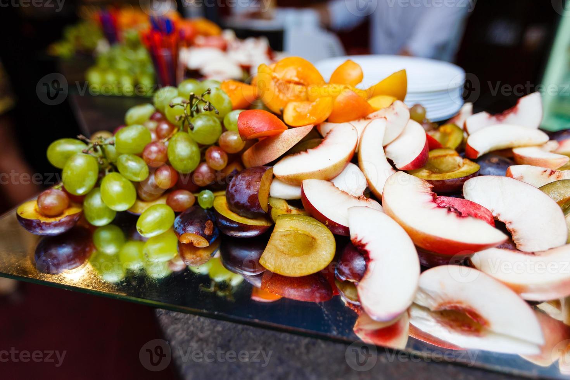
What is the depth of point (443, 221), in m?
0.225
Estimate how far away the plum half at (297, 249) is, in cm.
24.3
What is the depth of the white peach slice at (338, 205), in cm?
25.2
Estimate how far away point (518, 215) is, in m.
0.237
